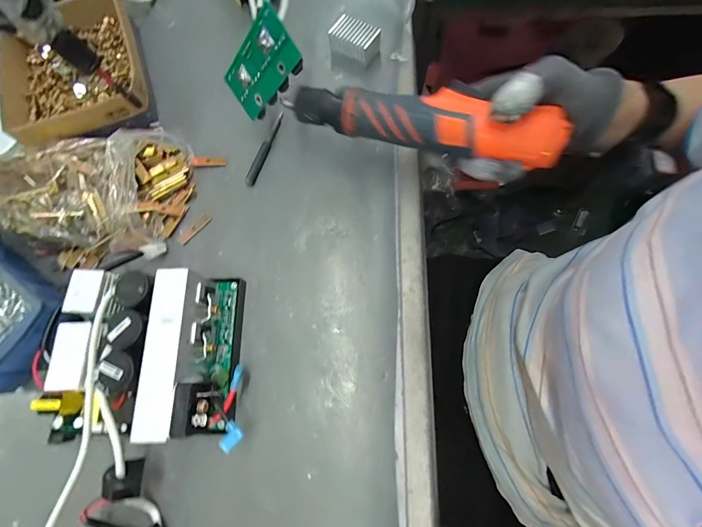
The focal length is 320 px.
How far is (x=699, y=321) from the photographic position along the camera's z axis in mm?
189

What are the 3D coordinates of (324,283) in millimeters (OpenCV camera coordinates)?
(-24, 19, 301)

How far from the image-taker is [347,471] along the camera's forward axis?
26.0cm

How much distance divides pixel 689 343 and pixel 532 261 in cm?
23.9

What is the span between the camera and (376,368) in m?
0.28

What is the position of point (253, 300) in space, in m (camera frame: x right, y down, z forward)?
(-0.091, 0.035, 0.301)

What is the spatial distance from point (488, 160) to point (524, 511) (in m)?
0.37

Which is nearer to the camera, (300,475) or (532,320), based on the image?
(300,475)

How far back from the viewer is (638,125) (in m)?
0.28

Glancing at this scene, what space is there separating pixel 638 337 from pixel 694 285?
42 millimetres

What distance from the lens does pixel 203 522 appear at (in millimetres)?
251

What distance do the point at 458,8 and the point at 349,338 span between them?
20.02 inches

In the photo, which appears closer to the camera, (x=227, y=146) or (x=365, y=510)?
(x=365, y=510)

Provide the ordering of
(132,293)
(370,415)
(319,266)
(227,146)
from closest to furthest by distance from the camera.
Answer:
1. (132,293)
2. (370,415)
3. (319,266)
4. (227,146)

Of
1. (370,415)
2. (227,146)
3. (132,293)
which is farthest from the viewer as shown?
(227,146)

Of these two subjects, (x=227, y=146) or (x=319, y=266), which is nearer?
(x=319, y=266)

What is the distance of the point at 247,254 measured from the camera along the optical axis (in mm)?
316

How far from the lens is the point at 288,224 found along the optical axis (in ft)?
1.06

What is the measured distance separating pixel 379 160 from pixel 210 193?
180 mm

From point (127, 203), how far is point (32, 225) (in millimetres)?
78

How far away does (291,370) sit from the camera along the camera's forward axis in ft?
0.93

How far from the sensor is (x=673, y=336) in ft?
0.64

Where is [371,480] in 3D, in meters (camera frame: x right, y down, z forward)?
(0.017, 0.173, 0.257)
